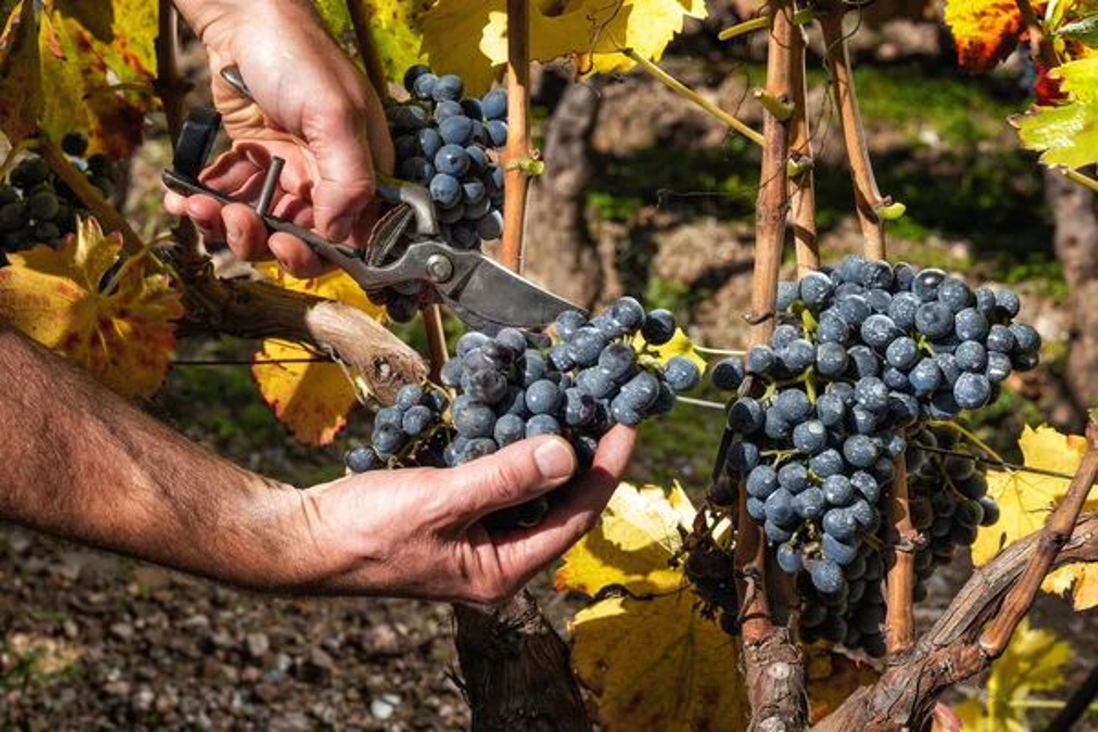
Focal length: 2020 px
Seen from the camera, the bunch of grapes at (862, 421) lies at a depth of 88 cm.
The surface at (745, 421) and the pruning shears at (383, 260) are 23 cm apart.
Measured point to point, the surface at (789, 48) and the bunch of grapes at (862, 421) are 18 cm apart.
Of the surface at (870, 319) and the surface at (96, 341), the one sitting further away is the surface at (96, 341).
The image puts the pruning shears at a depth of 102 cm.
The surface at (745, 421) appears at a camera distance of 89 cm.
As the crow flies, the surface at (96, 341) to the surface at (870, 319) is 45 cm.
